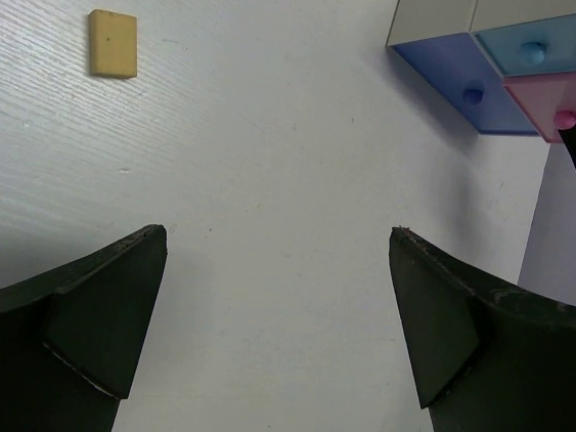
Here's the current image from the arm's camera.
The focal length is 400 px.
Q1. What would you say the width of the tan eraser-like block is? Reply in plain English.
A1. About 0.9 in.

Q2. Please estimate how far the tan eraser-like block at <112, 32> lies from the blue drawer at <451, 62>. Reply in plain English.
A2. About 11.7 in, straight-line.

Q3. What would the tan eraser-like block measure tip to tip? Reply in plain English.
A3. Looks like 1.3 in.

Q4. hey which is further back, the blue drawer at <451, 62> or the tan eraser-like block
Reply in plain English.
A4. Farther: the blue drawer

